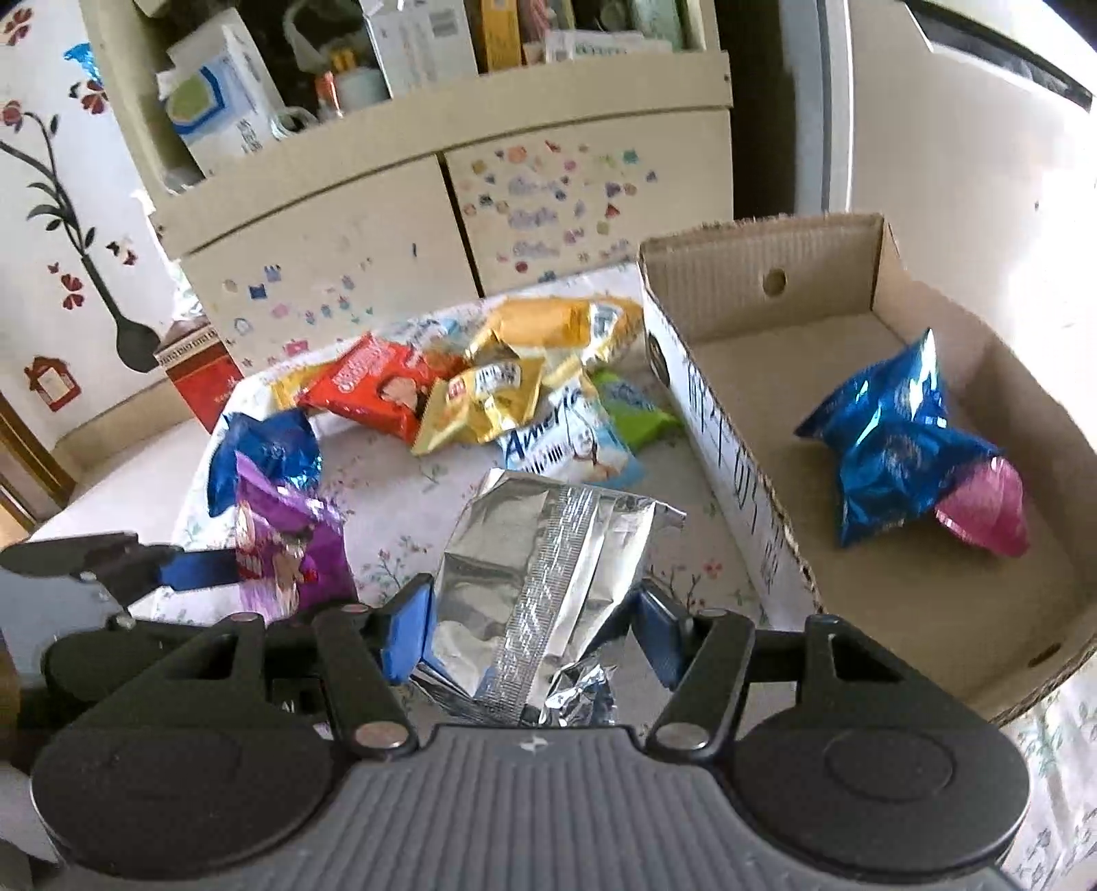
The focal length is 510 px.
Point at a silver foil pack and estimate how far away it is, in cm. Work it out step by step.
Location: (542, 558)
Edges: (447, 693), (594, 487)
Span in pixels = sqrt((594 - 447)^2 + (693 - 487)^2) = 253 px
True span: about 6.8 cm
Distance = focal length * true span / span in pixels = 510 * 6.8 / 253 = 13.7 cm
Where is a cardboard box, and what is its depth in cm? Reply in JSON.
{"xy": [760, 316], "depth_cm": 30.9}
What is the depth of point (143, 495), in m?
0.868
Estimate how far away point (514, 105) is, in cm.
33.8
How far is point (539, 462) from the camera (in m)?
0.269
